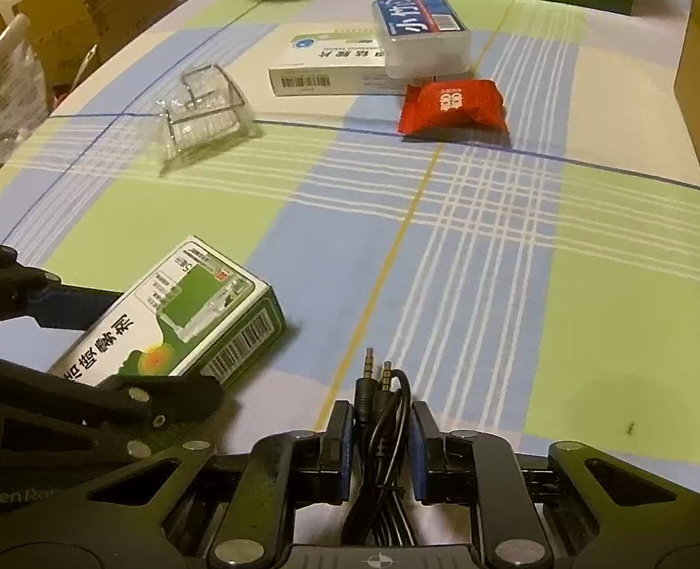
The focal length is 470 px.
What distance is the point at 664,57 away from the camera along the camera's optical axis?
0.330 metres

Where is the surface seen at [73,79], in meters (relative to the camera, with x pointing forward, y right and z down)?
(1.013, -0.721, -0.530)

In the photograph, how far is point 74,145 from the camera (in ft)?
1.195

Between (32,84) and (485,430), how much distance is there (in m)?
1.235

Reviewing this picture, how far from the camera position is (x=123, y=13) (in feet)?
3.296

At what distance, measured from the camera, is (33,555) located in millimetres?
46

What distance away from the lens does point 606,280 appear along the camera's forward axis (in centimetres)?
20.3

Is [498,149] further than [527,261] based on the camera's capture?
Yes

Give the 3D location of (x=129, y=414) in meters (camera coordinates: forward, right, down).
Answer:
(0.122, -0.063, 0.036)

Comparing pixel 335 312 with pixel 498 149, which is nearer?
pixel 335 312

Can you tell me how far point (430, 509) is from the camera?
141 mm

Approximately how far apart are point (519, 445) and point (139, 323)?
0.157 meters

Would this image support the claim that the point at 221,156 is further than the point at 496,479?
Yes

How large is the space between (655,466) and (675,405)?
2.9 cm

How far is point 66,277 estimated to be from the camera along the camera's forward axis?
0.258 meters

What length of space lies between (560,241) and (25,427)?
23.0cm

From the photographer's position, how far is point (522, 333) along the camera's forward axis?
0.636ft

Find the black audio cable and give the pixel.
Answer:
(381, 432)
